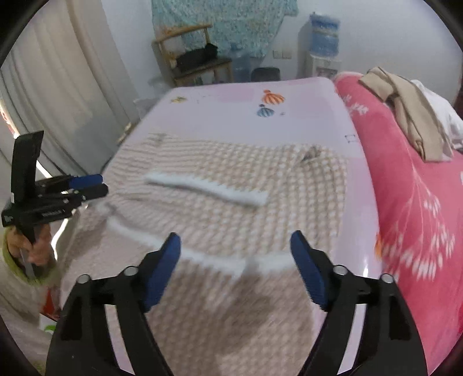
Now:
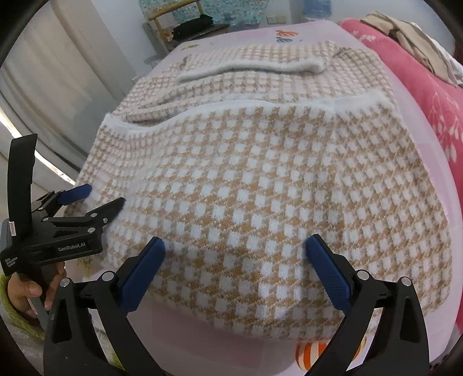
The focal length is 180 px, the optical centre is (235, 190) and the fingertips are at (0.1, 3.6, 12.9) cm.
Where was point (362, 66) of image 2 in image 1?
[320, 185]
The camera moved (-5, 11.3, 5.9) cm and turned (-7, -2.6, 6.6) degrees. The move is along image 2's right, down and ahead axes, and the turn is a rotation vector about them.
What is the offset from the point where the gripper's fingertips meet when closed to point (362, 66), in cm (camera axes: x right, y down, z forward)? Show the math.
Same point in image 1: (320, 185)
Lens distortion: too large to triangulate
Depth ≈ 14.1 cm
Right of the camera ≈ 16.0 cm
Down from the camera ≈ -15.6 cm
From the fingertips = (right, down, depth) - fingertips = (16.0, -15.6, 14.1) - (0.1, 3.6, 12.9) = (15.9, -19.2, 1.2) cm
Would the fingertips close on that exact spot? no
